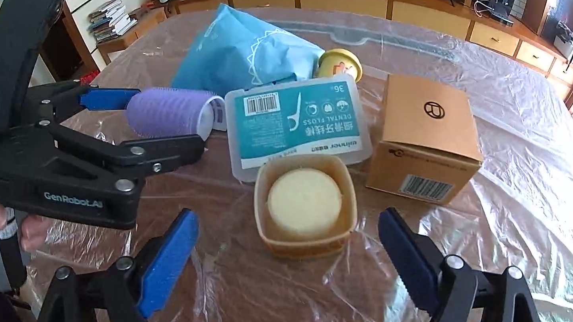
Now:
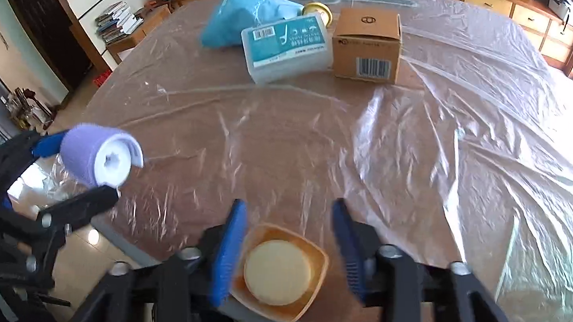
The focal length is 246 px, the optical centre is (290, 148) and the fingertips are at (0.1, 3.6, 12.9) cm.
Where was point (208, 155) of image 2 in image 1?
[175, 292]
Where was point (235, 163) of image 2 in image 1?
[213, 316]
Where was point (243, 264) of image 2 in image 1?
out of view
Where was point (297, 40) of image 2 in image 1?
[316, 126]
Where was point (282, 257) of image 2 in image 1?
out of view
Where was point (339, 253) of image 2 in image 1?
out of view
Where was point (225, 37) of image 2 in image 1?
[205, 84]
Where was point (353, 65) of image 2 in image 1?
[398, 181]
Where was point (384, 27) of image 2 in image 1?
[457, 131]
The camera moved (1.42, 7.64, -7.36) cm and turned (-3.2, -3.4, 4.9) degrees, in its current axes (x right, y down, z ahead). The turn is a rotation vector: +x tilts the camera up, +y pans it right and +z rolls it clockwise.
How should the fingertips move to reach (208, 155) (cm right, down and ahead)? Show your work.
Match in image 1: (175, 292)
Lens distortion: too large to triangulate
Depth ≈ 19.1 cm
Right of the camera ≈ -6.6 cm
Down from the camera ≈ 0.5 cm
From the fingertips = (right, down, depth) − fingertips = (-6.6, 0.5, 19.1) − (0.1, 3.6, 12.9) = (-6.7, -3.1, 6.2) cm
Between the fingers? no
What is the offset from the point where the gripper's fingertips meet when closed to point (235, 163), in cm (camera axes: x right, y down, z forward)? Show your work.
Match in image 1: (213, 316)
Lens distortion: too large to triangulate
Depth ≈ 18.2 cm
Right of the camera = (x − centre x) × depth ÷ focal length = (235 − 290) × 18.2 ÷ 246 = -4.1 cm
Down from the camera = (y − centre y) × depth ÷ focal length = (163 − 148) × 18.2 ÷ 246 = 1.1 cm
From the fingertips = (right, down, depth) − fingertips = (-4.1, 1.1, 18.2) − (0.1, 3.6, 12.9) = (-4.2, -2.5, 5.3) cm
Between the fingers? no
